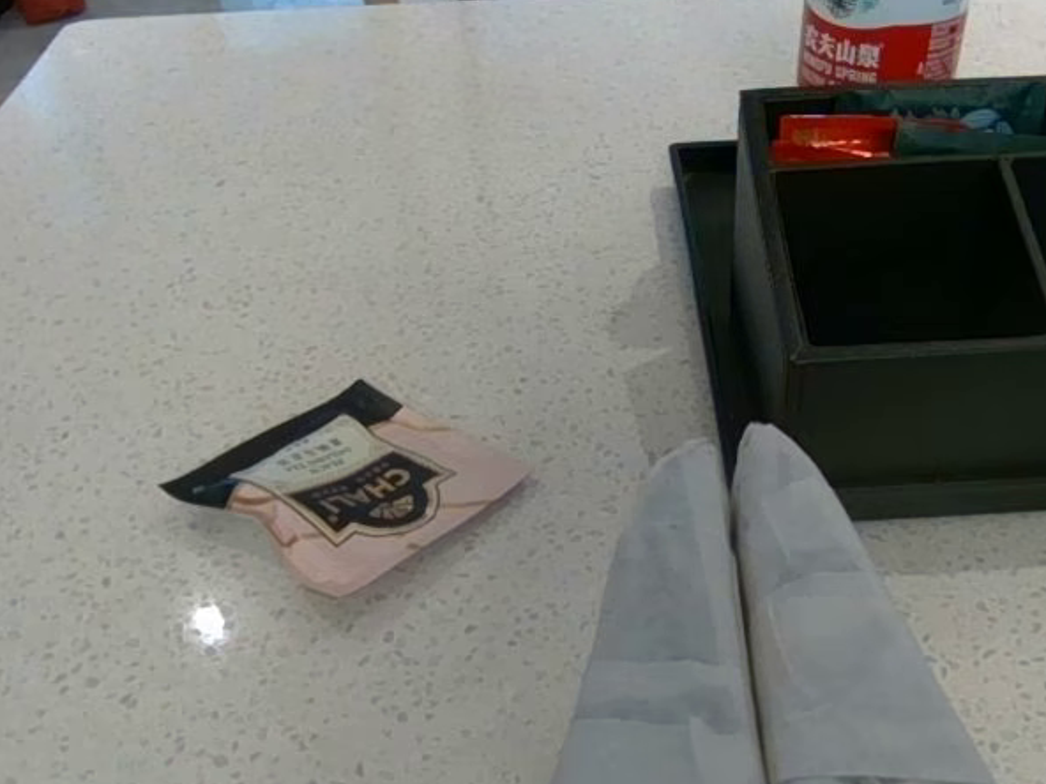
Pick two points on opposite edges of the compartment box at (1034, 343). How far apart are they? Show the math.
Real span ≈ 10.8 cm
Edge pixels: (1026, 153), (1041, 472)
Apparent span = √((1041 − 1026)² + (472 − 153)²) = 319 px
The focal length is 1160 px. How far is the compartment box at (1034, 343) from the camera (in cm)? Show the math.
Depth = focal length × real span / apparent span = 1160 × 10.8 / 319 = 39.3 cm
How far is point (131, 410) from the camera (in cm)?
43.0
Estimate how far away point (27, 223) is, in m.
0.532
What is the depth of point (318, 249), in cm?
51.1
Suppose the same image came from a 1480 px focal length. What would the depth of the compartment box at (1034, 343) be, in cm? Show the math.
Depth = focal length × real span / apparent span = 1480 × 10.8 / 319 = 50.1 cm
